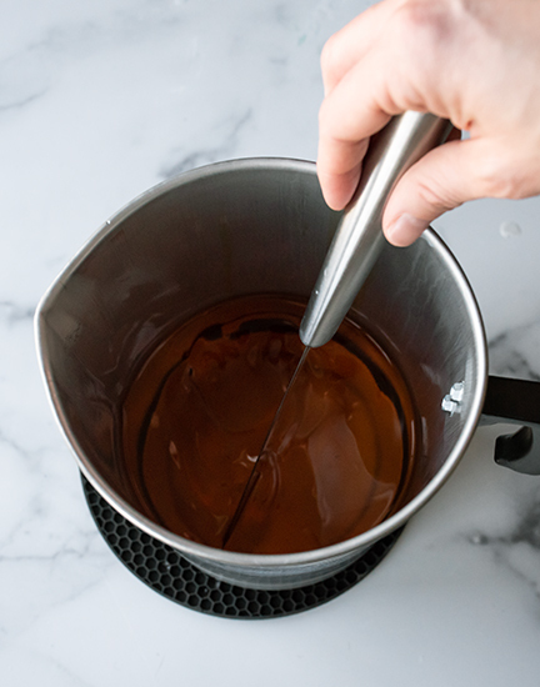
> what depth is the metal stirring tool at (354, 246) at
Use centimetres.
About 41.0 cm
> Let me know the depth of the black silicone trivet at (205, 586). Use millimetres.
About 509 mm
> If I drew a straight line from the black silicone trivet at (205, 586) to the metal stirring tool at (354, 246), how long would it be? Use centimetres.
About 20.3 cm
